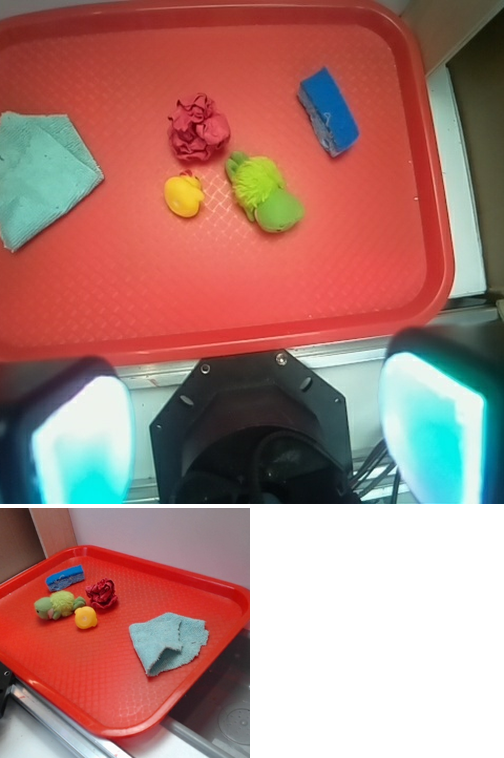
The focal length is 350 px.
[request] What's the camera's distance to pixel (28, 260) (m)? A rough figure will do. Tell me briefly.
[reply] I'd say 0.26 m.
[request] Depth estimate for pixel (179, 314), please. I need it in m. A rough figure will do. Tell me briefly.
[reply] 0.27 m from the camera.
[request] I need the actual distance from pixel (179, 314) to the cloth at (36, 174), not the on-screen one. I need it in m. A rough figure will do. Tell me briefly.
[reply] The distance is about 0.15 m.
